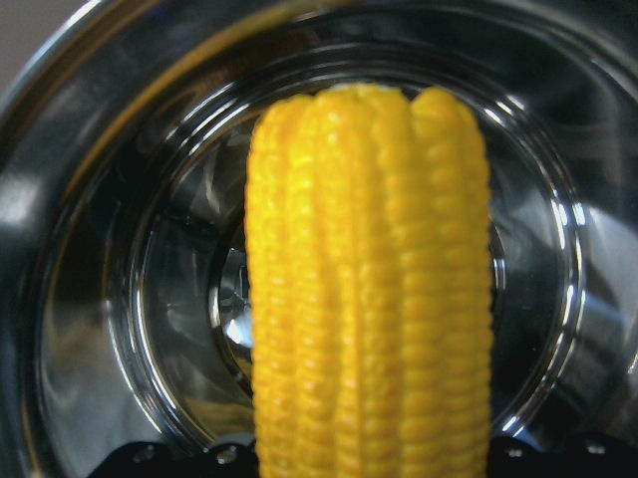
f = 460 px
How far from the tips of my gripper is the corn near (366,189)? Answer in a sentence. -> The corn lies roughly 9.8 cm from the fingertips.
